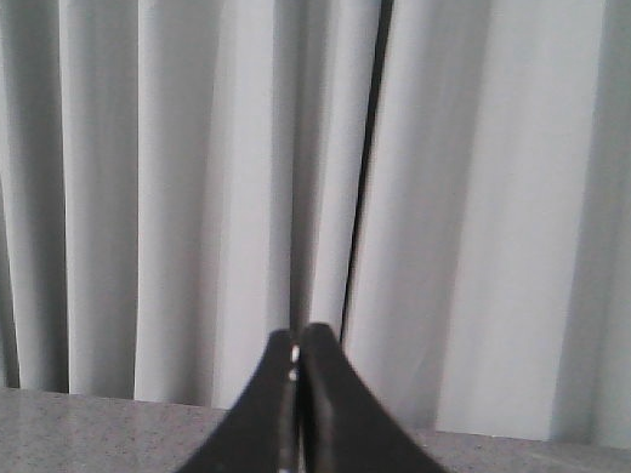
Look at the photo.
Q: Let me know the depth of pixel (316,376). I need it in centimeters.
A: 9.3 centimeters.
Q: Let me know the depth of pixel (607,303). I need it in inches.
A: 27.2 inches.
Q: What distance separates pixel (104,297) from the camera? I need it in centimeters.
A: 73.4 centimeters.
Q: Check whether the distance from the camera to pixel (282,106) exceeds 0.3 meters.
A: Yes.
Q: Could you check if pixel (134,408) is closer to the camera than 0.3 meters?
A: No.
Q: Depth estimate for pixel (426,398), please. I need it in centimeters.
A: 72.8 centimeters.
